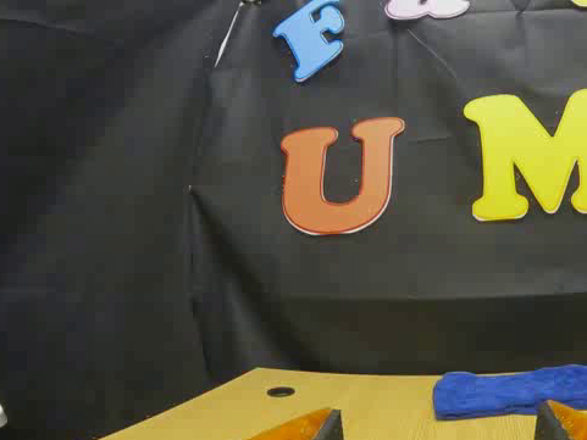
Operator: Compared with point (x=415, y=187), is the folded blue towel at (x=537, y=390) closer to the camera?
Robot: Yes.
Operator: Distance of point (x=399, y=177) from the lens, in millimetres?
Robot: 788 mm.
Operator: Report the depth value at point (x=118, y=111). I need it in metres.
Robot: 0.924 m.
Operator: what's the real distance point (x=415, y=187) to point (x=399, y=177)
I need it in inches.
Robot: 1.7 in.
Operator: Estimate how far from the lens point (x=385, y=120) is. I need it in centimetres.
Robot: 84.4 cm.
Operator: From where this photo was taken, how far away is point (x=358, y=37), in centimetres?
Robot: 93.4 cm.
